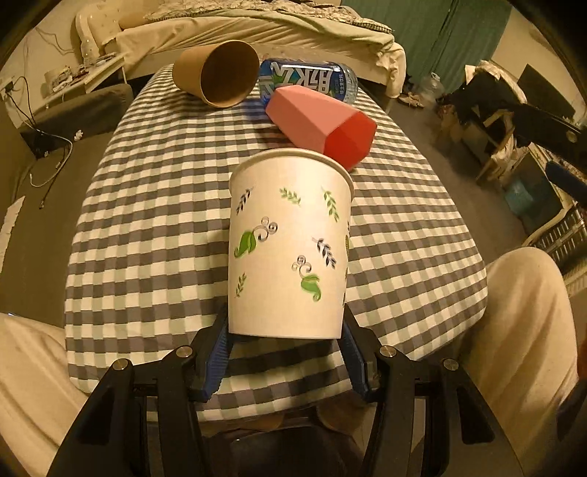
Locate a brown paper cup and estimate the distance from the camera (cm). (219,72), 21.5 centimeters
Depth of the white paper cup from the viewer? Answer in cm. 8.4
